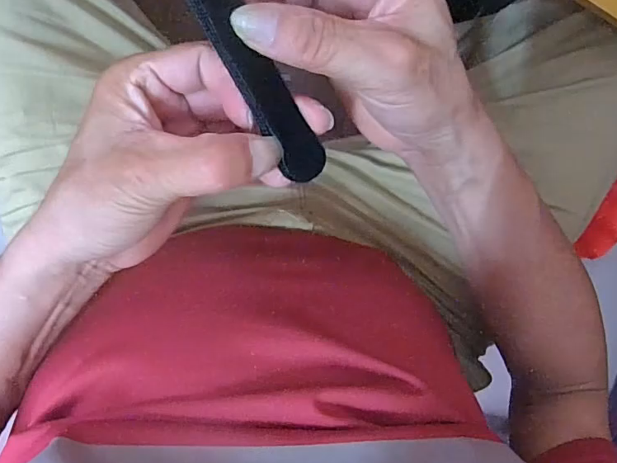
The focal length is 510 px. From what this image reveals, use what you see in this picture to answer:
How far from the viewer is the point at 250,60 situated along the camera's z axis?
192mm

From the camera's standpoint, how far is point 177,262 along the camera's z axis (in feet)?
0.965

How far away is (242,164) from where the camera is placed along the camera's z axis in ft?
0.633

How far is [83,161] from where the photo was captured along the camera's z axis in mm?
203

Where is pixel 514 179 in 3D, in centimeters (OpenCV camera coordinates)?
(10.8, -2.8, 24.7)

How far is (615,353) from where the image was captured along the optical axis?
1.078m

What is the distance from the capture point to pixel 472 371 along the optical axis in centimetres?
37.6

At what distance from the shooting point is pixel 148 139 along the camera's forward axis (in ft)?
0.639

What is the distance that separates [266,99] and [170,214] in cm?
8.4

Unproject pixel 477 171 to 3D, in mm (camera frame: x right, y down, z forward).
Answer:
(84, -30, 239)

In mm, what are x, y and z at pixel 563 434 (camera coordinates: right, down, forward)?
(183, 132, 299)

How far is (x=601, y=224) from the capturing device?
90.3 cm

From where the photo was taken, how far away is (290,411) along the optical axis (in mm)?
223
